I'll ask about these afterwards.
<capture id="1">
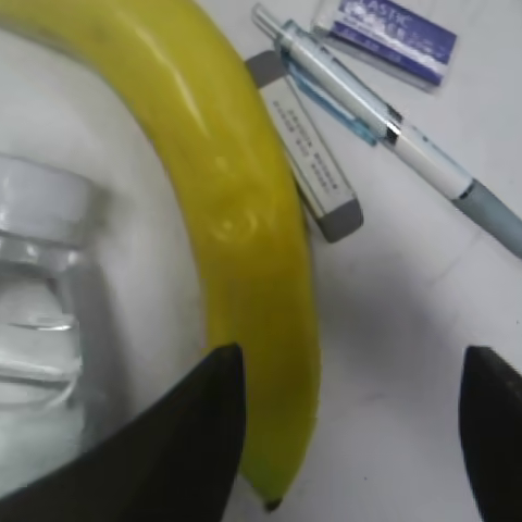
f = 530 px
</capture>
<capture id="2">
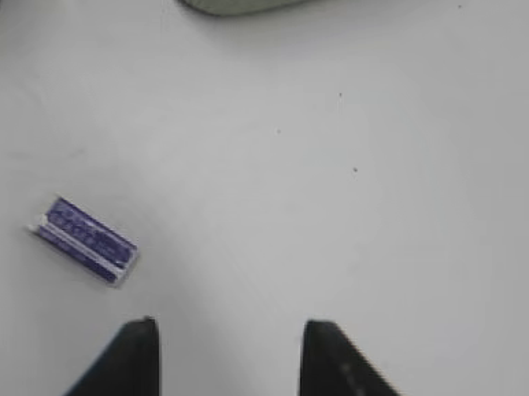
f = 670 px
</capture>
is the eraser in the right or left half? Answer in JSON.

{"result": "left"}

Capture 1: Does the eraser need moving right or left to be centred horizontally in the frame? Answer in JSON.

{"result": "left"}

